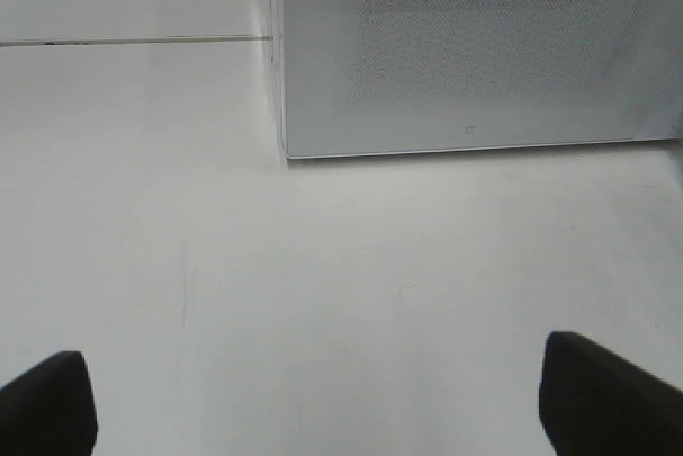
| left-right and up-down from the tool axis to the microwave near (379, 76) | 5 cm to the right / 4 cm up |
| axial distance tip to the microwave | 38 cm |
